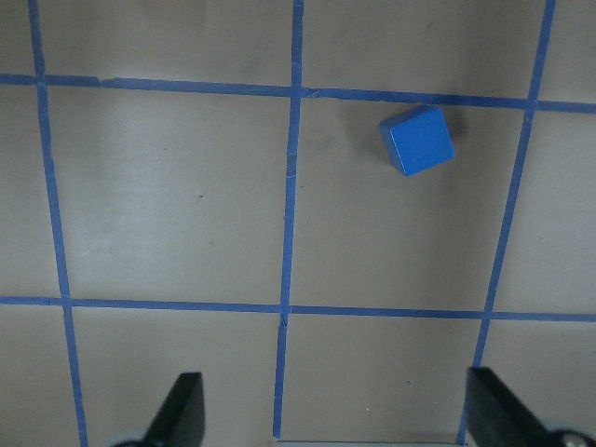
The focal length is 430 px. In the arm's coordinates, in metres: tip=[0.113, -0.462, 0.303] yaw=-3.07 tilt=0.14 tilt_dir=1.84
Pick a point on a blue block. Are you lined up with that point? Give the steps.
Blue block: pixel (416, 139)
Where the gripper would land: (303, 207)
Gap right in the image ≈ 0.101 m
Gap up in the image ≈ 0.072 m
Image right, in the arm's axes = (cos(yaw), sin(yaw)) = (cos(-3.07), sin(-3.07)) = (-0.997, -0.072)
Image up, in the arm's axes = (-sin(yaw), cos(yaw)) = (0.072, -0.997)
Move = gap right · image right + gap up · image up = 0.101 · (-0.997, -0.072) + 0.072 · (0.072, -0.997) = (-0.096, -0.079) m
New position = tip + move = (0.113, -0.462) + (-0.096, -0.079) = (0.017, -0.541) m
Distance to move = √((-0.096)² + (-0.079)²) = 0.124 m
Lined up (within 0.02 m)? 0.124 ≥ 0.02, so no
